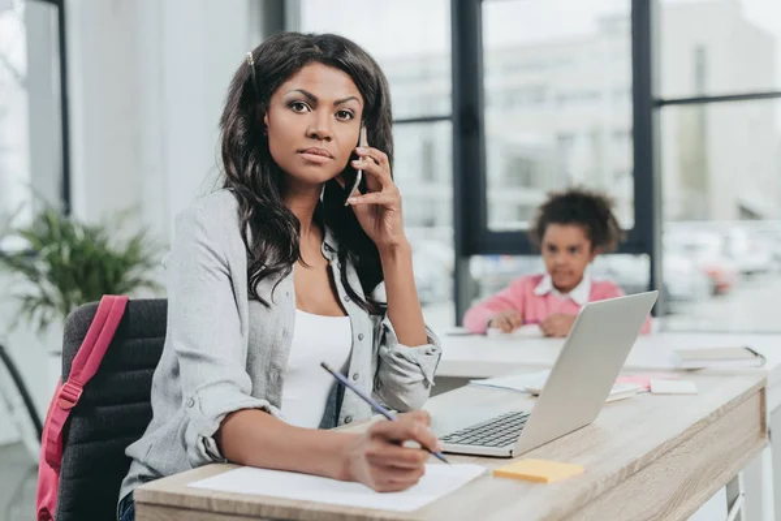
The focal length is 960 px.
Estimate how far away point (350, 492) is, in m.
1.073
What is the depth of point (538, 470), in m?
1.137
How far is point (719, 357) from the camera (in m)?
2.006
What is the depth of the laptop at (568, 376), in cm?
130.5
